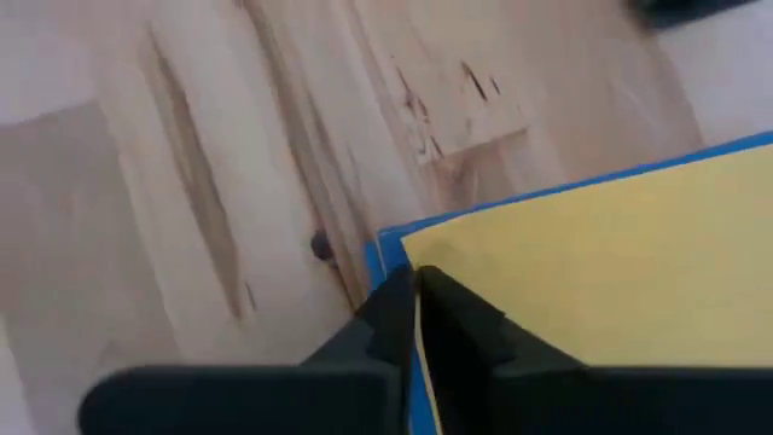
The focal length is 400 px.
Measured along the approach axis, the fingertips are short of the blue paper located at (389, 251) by 1.3 cm.
